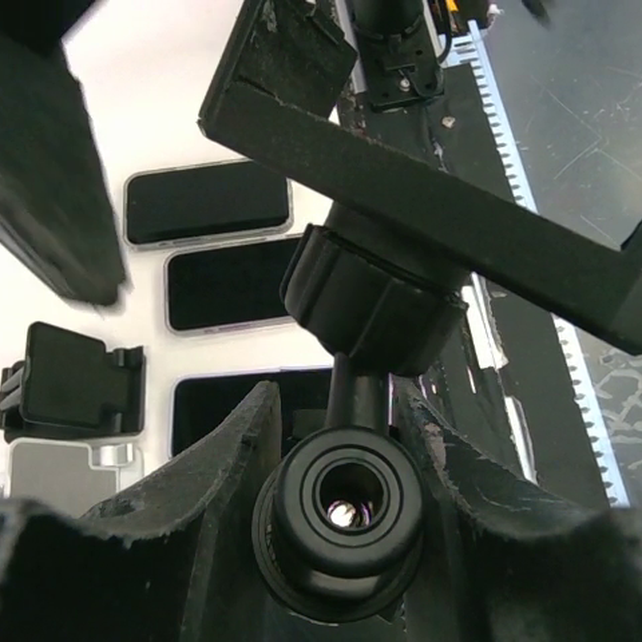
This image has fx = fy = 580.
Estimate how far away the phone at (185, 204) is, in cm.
51.7
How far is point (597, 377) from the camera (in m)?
0.437
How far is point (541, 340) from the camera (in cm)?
45.0
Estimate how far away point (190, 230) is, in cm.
50.4
